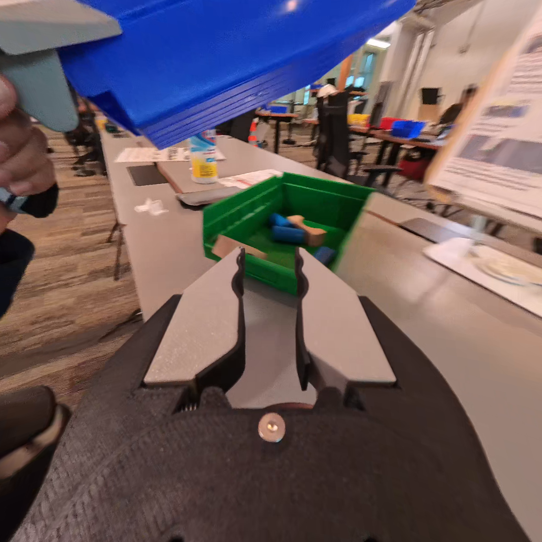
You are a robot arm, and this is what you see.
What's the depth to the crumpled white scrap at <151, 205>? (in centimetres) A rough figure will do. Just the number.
58
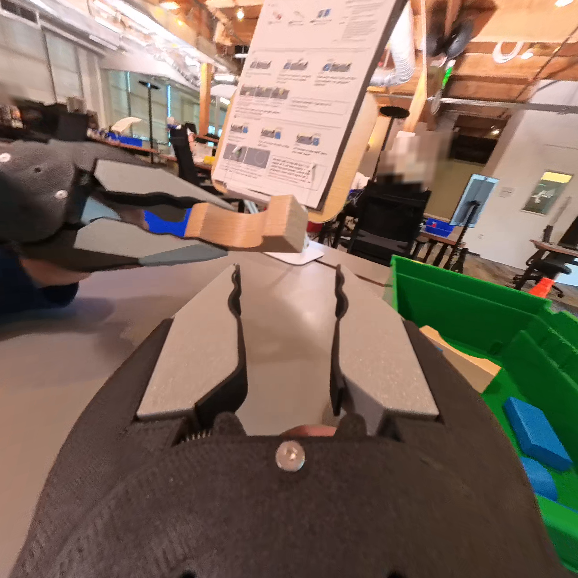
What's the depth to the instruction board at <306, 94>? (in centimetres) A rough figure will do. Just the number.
47
